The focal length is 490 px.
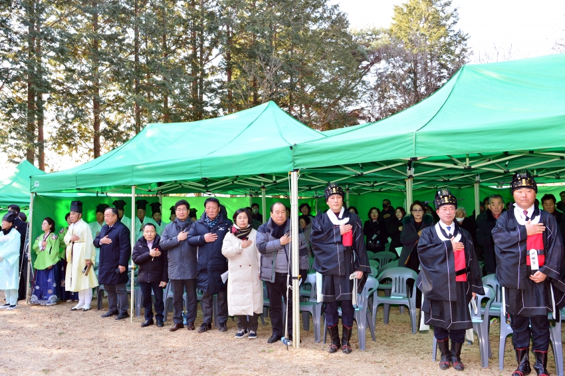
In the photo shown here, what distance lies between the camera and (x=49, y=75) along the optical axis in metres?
16.2

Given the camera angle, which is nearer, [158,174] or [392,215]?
[158,174]

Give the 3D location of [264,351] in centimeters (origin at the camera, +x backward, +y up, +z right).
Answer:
(-511, -169, -19)

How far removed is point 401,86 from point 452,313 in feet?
58.2

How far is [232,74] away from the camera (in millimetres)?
19734

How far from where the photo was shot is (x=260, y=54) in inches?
720

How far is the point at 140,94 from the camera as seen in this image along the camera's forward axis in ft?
55.6

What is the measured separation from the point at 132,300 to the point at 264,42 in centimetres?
1442

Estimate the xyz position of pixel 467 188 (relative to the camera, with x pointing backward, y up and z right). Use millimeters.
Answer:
(-12828, 0, 4822)

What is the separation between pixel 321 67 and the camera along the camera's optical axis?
20.1 m

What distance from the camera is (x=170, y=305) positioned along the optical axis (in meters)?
7.35

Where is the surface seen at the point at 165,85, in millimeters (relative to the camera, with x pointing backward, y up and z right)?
(-17250, 3585, -4109)

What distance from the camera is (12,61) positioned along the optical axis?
15609 millimetres

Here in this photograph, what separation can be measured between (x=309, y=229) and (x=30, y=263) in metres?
4.66

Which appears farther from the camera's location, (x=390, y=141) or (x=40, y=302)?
(x=40, y=302)

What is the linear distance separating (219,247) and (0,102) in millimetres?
13503

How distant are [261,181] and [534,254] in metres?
5.37

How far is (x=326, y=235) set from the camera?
193 inches

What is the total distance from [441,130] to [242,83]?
14285mm

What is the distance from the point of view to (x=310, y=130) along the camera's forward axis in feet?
22.0

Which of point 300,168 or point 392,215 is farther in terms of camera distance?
point 392,215

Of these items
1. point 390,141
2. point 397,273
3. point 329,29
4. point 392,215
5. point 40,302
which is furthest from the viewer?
point 329,29

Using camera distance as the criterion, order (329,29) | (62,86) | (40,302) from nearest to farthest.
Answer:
(40,302), (62,86), (329,29)
